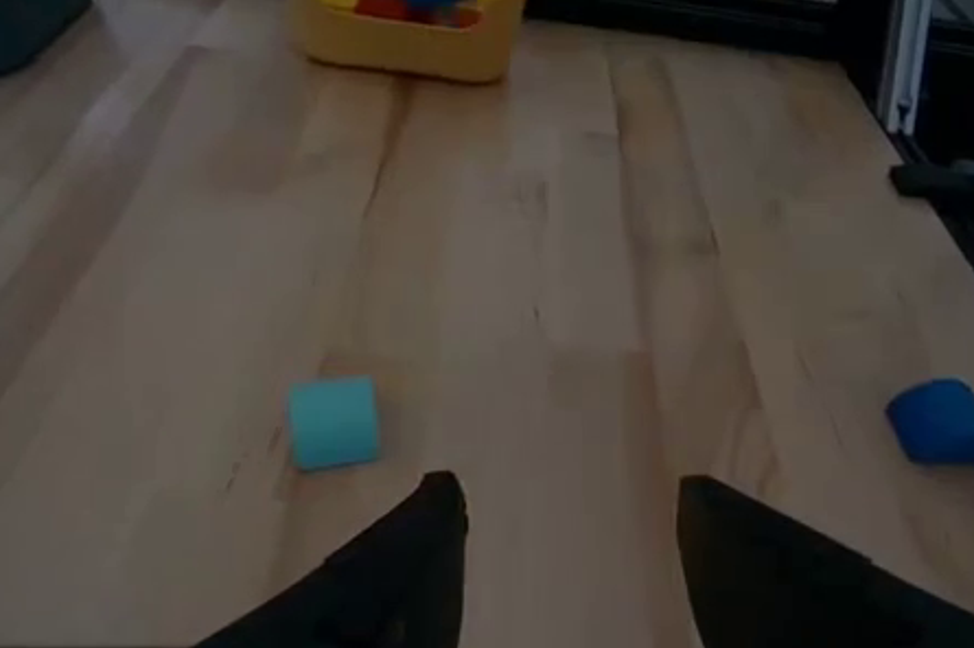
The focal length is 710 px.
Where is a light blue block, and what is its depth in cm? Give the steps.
Pixel: (333, 427)
Edge pixels: (289, 428), (376, 419)
Apparent span = sqrt((376 - 289)^2 + (428 - 419)^2) = 87 px
Actual span ≈ 3.0 cm
Distance from the camera = focal length * actual span / apparent span = 710 * 3.0 / 87 = 24.5 cm
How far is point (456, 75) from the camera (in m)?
0.448
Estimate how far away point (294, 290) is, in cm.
31.2
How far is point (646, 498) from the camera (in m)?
0.261
